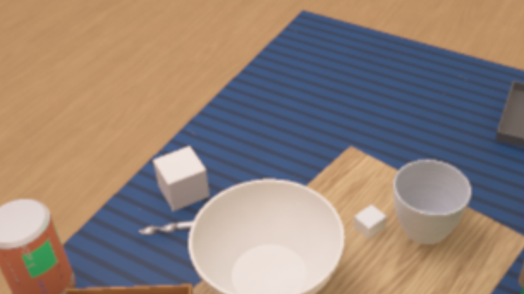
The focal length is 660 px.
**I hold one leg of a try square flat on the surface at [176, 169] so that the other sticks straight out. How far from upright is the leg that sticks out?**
1 deg

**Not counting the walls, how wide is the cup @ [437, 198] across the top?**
8 cm

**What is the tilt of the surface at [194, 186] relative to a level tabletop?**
90 deg

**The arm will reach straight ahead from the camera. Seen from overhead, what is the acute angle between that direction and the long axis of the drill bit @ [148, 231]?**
85 deg

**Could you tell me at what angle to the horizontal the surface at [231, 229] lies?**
56 deg

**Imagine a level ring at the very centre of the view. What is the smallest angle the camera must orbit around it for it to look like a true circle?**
47 deg

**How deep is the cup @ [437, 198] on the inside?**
7 cm

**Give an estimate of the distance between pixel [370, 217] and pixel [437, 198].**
9 cm

